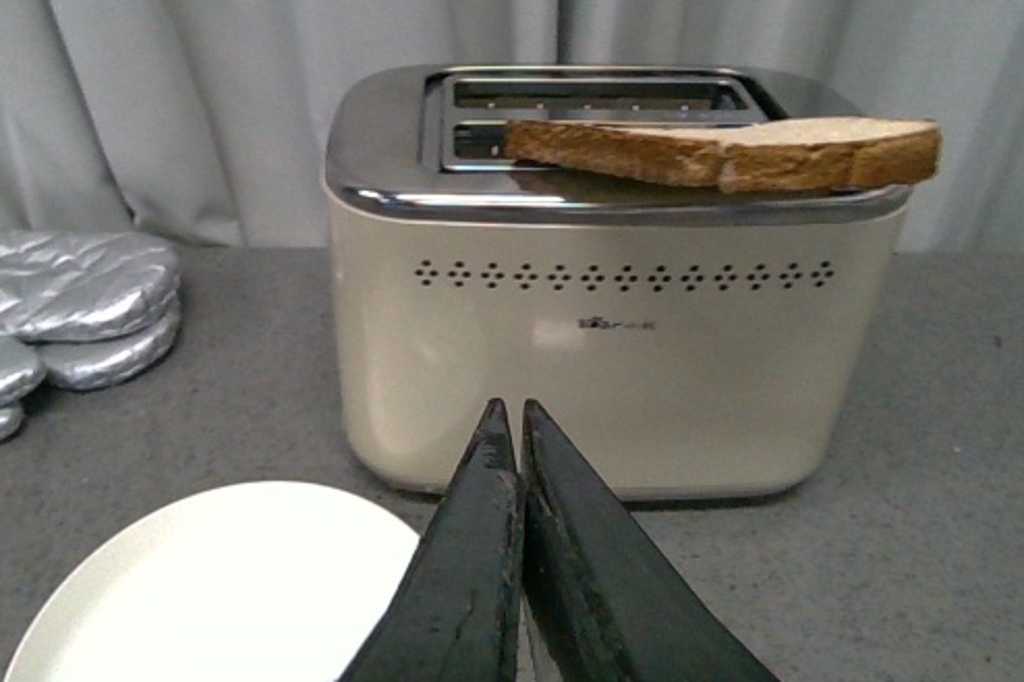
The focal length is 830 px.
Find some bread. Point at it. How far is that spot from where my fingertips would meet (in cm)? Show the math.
Where the fingertips would meet: at (488, 421), depth ≈ 10.0 cm
Bread: at (724, 152), depth ≈ 24.8 cm
Ahead = object depth − fingertip depth = 24.8 − 10.0 = 14.8 cm
Right of the fingertips ≈ 8.2 cm
Down from the fingertips ≈ -4.8 cm
Distance = √(ahead² + right² + down²) = √(14.8² + 8.2² + (-4.8)²) = 17.6 cm
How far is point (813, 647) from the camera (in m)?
0.352
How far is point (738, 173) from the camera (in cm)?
24.7
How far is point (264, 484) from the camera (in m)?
0.413
